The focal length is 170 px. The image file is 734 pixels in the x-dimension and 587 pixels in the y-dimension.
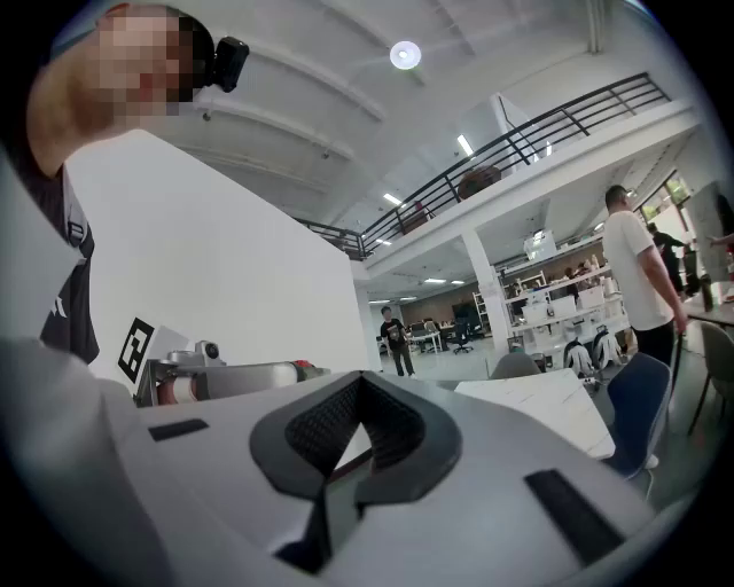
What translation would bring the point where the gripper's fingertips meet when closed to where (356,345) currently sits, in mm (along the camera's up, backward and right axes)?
(-451, -1436, -85)

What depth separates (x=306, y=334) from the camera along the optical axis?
4.081 ft

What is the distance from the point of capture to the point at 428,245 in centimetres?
300.5

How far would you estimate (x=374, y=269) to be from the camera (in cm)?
405.2

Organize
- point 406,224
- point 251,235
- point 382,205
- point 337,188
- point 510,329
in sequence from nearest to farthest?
point 251,235, point 510,329, point 406,224, point 337,188, point 382,205

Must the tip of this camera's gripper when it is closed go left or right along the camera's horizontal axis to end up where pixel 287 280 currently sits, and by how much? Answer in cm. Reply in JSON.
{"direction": "left", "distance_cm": 61.1}

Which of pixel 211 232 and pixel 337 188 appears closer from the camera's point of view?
pixel 211 232

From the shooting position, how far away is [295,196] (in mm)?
5400

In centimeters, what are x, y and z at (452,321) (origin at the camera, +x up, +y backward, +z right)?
(-118.8, -620.6, 331.4)

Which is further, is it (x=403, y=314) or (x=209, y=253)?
(x=403, y=314)

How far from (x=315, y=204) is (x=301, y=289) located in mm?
5784

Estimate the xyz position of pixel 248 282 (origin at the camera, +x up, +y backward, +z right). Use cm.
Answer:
(5.6, -107.4, -82.1)

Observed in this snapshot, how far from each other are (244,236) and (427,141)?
460.9cm

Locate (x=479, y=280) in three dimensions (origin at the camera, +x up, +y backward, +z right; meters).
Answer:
(0.157, -2.340, 1.715)

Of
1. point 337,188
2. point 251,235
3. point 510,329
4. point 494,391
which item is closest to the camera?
point 494,391

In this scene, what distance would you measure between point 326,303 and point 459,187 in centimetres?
325.1

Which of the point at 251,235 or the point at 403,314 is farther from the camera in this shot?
the point at 403,314

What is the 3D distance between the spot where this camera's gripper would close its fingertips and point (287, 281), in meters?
1.337

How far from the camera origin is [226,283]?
3.171ft

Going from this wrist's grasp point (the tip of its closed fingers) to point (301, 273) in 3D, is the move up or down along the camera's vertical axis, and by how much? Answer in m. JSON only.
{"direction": "up", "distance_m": 0.199}

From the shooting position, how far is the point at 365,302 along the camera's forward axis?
217.34 inches

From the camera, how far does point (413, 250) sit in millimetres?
3244

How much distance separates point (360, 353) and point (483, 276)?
2.112 meters

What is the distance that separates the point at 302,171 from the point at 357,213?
8.323 feet

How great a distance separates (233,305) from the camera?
95.9 centimetres

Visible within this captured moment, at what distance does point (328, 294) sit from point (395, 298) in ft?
16.370

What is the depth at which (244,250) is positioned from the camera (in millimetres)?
1125
